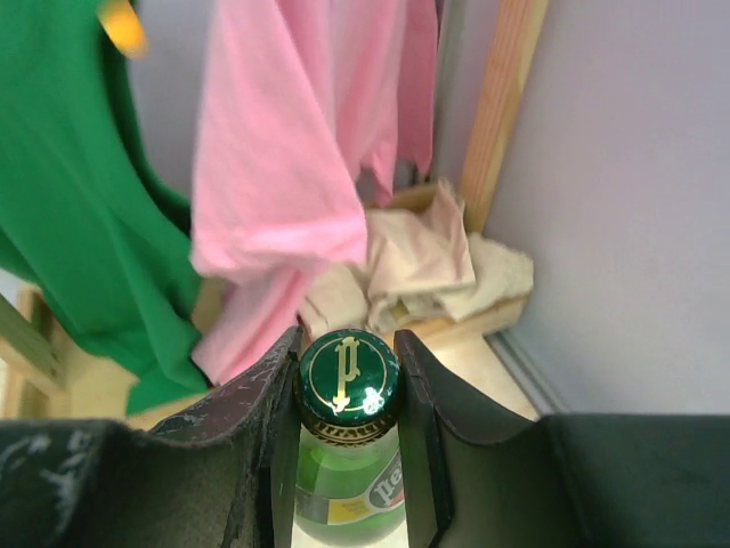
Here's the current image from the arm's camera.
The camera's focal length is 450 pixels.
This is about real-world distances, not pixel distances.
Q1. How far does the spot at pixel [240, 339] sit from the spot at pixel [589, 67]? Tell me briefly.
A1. Estimated: 36.8 cm.

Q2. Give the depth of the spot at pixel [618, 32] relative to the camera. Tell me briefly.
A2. Somewhere near 33.6 cm.

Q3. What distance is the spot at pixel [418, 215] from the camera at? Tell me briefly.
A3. 62.5 cm from the camera.

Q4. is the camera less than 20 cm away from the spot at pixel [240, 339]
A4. no

